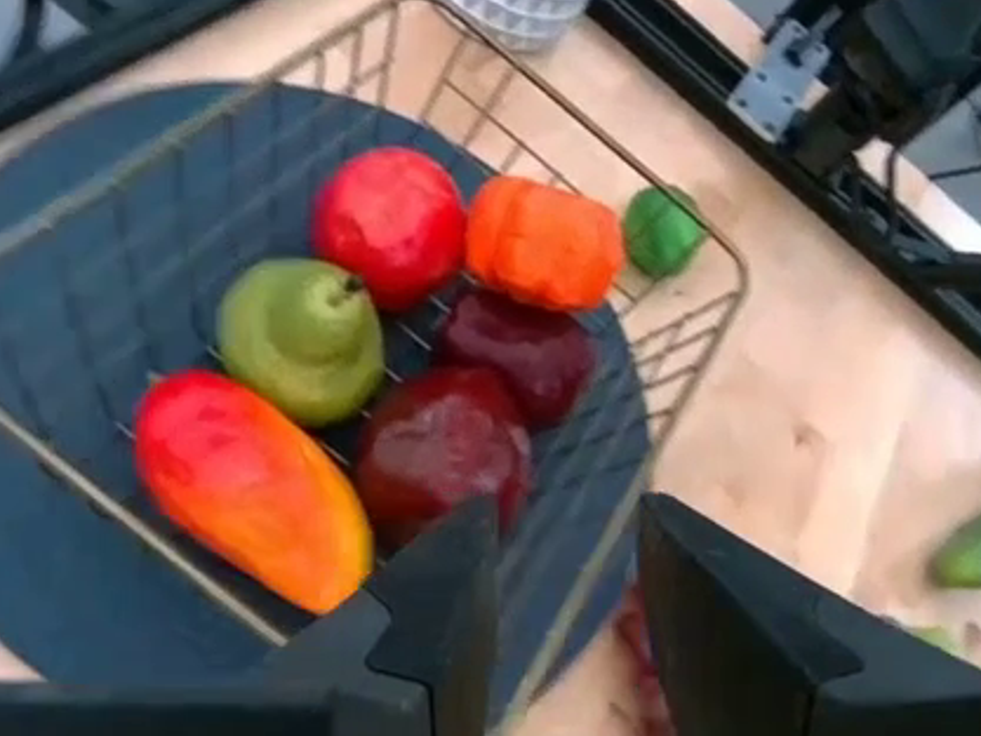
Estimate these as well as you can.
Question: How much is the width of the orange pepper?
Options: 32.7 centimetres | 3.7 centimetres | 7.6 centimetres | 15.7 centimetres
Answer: 7.6 centimetres

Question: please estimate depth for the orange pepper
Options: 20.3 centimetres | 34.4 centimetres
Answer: 34.4 centimetres

